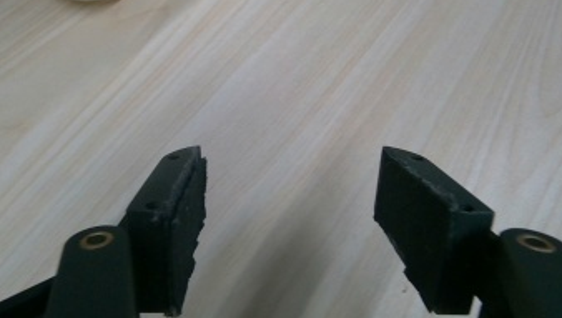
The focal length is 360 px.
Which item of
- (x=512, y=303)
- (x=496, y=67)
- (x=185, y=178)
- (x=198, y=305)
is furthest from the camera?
(x=496, y=67)

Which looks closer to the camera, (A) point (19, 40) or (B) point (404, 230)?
(B) point (404, 230)

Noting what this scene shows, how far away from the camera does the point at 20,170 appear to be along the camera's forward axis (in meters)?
0.130

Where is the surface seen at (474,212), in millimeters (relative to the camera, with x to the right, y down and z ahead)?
(37, 10, 71)

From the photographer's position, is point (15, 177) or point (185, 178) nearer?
point (185, 178)

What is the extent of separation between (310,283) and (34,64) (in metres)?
0.146

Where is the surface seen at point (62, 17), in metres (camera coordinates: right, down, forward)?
(-0.101, -0.065, 0.159)

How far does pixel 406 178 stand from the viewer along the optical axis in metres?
0.087

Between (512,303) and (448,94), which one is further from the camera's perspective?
(448,94)

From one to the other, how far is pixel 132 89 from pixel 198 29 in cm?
4.2

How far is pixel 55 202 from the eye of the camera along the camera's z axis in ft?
0.417

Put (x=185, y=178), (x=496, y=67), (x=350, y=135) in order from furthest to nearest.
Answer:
(x=496, y=67) → (x=350, y=135) → (x=185, y=178)

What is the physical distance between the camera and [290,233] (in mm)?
132

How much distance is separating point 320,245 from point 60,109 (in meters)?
0.117

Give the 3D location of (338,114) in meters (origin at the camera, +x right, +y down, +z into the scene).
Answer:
(0.024, -0.019, 0.153)

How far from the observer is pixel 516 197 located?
0.480 feet

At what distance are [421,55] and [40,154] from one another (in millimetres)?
168

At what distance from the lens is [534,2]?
190mm

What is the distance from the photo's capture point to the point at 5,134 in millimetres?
135

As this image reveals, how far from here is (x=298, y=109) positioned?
152 mm

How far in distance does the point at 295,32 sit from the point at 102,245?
0.134m

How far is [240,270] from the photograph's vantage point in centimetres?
12.5

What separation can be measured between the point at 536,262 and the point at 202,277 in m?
0.095
